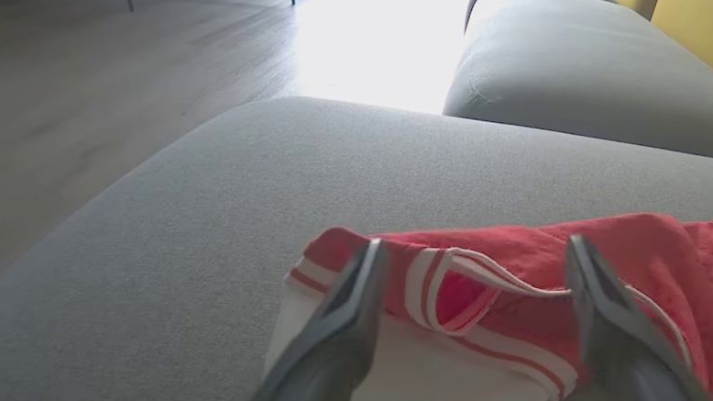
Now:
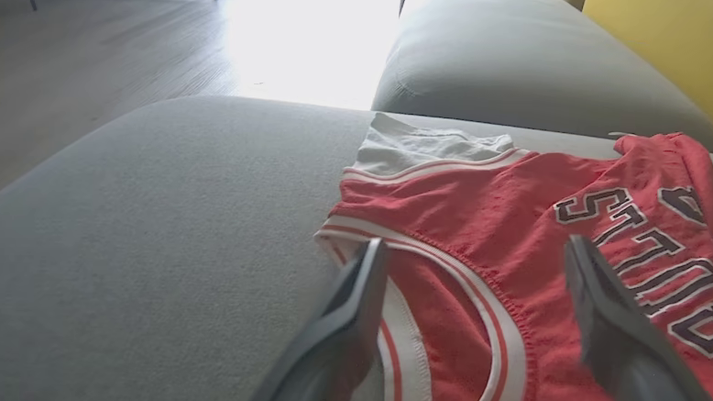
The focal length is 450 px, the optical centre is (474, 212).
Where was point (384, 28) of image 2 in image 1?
[448, 35]
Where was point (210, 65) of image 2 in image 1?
[287, 67]
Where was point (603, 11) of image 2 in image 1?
[673, 21]
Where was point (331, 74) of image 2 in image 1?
[397, 79]
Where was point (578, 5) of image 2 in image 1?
[647, 15]
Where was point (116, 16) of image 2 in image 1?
[204, 18]
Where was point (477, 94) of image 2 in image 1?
[550, 103]
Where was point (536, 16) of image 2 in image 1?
[605, 26]
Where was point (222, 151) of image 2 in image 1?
[320, 150]
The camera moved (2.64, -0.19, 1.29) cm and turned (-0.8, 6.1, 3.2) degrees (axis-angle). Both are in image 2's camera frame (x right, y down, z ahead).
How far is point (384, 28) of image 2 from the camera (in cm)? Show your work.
Same point in image 1: (448, 35)
Lens distortion: small
Without the rotation = (448, 35) rotated by (0.8, -6.1, -3.2) degrees = (389, 28)
Disparity in x = 389 - 384 = 5 px, too small to triangulate
Depth ≈ 219.4 cm
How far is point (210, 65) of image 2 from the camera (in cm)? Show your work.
Same point in image 1: (287, 67)
Lens distortion: small
Without the rotation = (287, 67) rotated by (0.8, -6.1, -3.2) degrees = (218, 65)
Disparity in x = 218 - 210 = 8 px, too small to triangulate
Depth ≈ 146.6 cm
